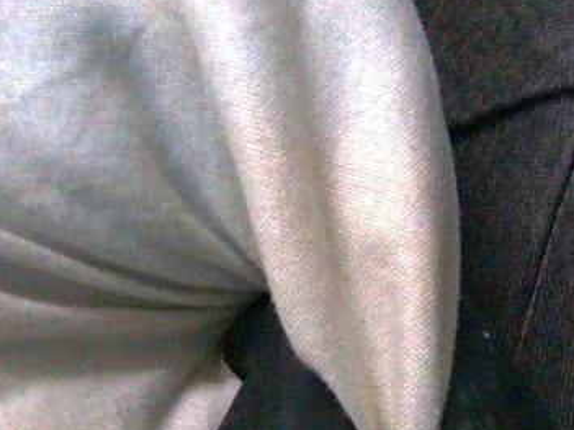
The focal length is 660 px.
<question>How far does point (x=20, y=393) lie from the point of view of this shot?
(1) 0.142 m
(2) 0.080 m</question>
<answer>2</answer>
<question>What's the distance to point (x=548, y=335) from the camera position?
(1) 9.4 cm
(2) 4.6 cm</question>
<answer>1</answer>
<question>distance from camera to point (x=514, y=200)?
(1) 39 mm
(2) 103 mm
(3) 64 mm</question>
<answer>2</answer>
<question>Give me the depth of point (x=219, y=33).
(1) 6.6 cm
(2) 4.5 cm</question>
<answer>1</answer>
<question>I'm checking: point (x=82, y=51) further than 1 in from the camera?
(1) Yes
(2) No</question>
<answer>1</answer>
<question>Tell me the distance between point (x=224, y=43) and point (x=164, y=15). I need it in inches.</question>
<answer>0.3 in</answer>
